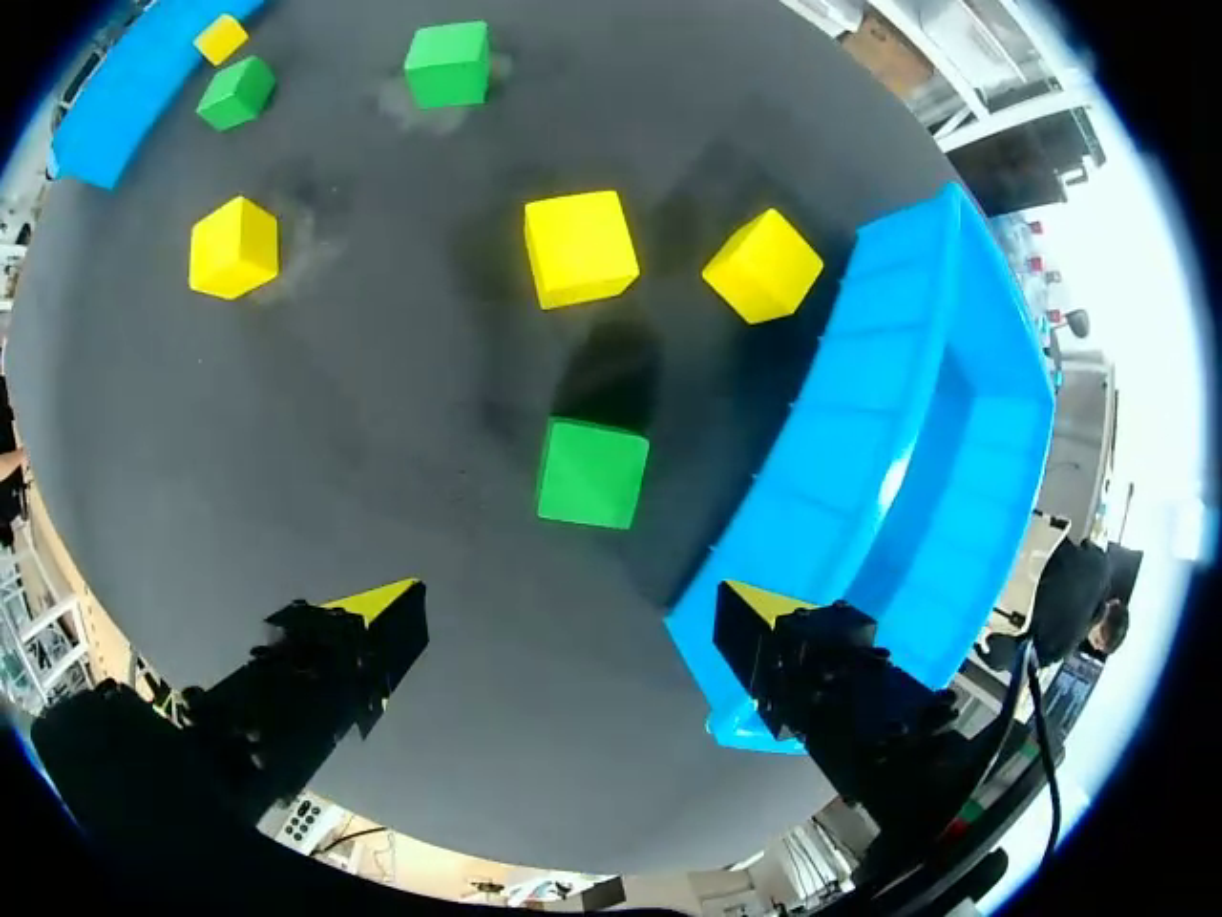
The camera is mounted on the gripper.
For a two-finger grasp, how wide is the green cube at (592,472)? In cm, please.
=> 3.0 centimetres.
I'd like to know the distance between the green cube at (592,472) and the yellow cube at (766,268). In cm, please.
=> 8.9 centimetres.
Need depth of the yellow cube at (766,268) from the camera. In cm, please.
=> 11.6 centimetres.
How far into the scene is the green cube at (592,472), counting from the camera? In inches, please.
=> 4.6 inches.
